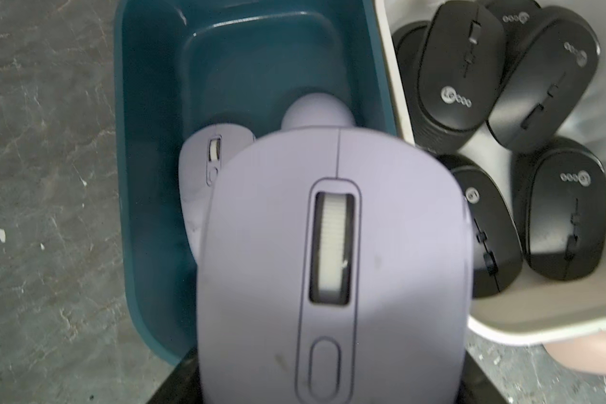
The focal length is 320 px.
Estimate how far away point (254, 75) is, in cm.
26.4
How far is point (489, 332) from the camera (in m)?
0.18
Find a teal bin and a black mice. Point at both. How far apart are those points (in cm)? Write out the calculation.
Teal bin: at (246, 26), depth ~ 26.7 cm
Black mice: at (553, 50), depth ~ 20.8 cm
Difference in the image plane ~ 21.6 cm
Depth difference = 26.7 - 20.8 = 5.9 cm
Total distance = sqrt(difference in the image plane**2 + depth difference**2) = sqrt(21.6**2 + 5.9**2) = 22.4 cm
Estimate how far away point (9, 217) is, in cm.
25.3
